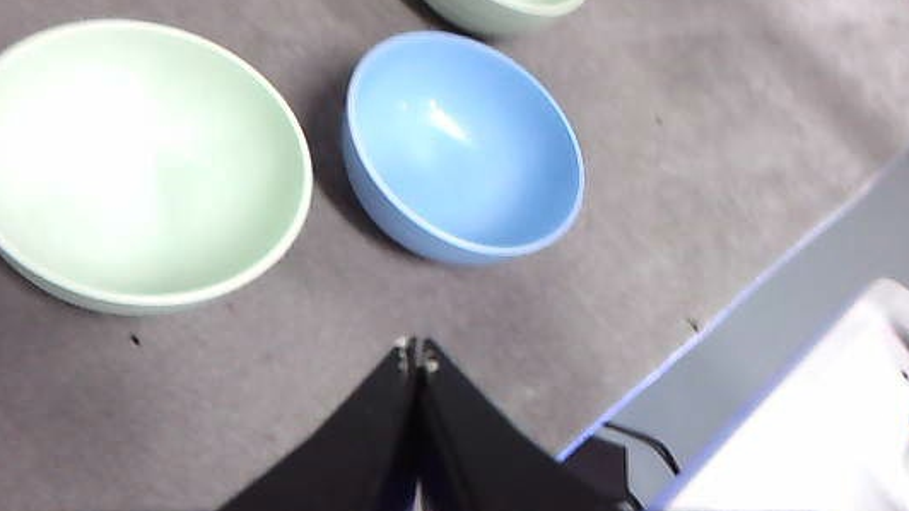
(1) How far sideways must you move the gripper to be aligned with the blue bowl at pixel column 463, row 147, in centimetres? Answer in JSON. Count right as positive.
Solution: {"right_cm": 2.9}
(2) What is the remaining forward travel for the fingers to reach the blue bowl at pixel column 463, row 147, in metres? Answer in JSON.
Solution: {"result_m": 0.332}
